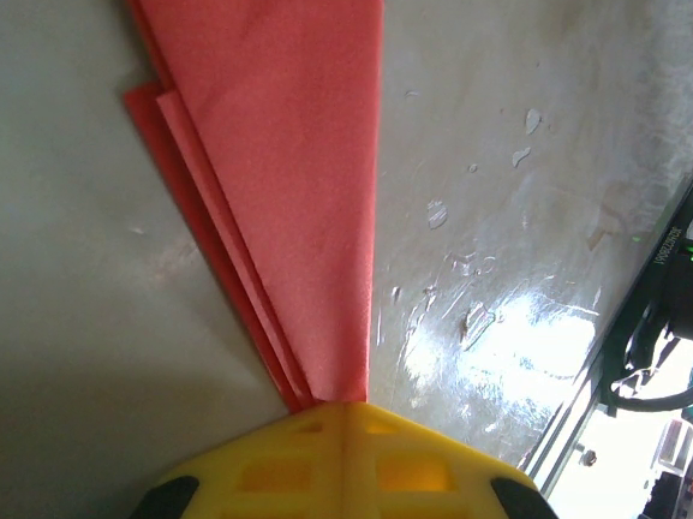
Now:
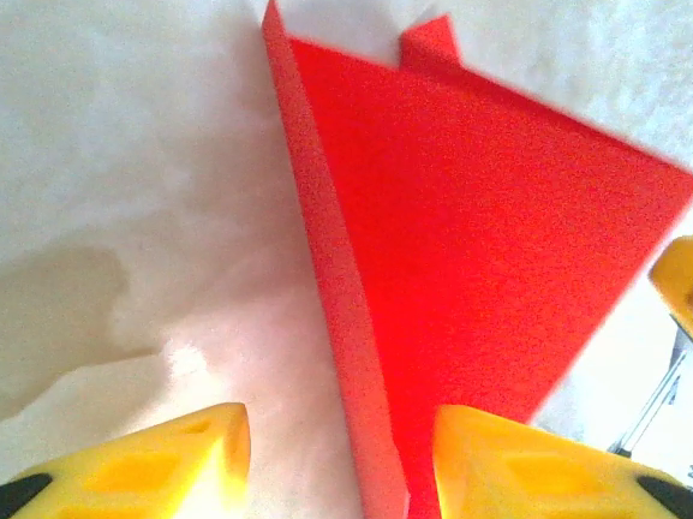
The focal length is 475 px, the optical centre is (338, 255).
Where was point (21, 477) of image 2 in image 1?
on the gripper
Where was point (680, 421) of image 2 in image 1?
out of view
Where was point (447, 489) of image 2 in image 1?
on the gripper
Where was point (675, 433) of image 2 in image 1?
out of view
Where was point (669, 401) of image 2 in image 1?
out of view
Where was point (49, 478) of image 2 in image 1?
on the gripper
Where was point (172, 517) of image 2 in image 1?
on the gripper
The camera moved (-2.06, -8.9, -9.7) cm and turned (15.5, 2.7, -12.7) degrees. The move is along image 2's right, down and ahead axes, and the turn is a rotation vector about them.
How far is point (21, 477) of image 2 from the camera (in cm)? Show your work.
In image 1: it moves with the camera, so can't triangulate
Depth by eye ≈ 6.5 cm
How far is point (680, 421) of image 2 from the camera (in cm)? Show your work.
In image 1: out of view, so can't triangulate
Depth by eye ≈ 61.3 cm
